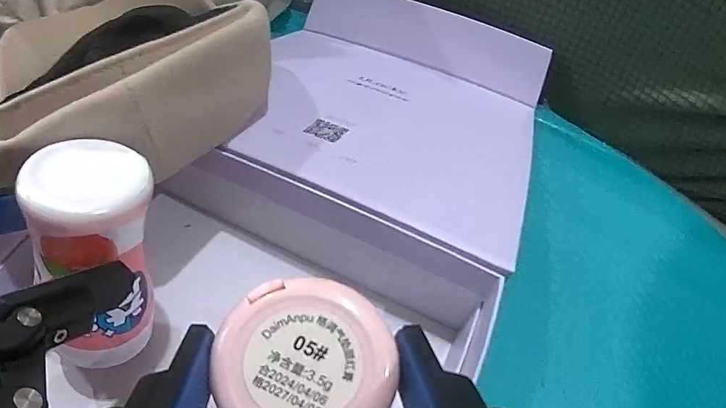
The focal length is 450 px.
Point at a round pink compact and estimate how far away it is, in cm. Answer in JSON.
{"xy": [305, 359], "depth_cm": 10.4}
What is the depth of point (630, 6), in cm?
24.5
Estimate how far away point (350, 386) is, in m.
0.100
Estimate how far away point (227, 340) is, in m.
0.108
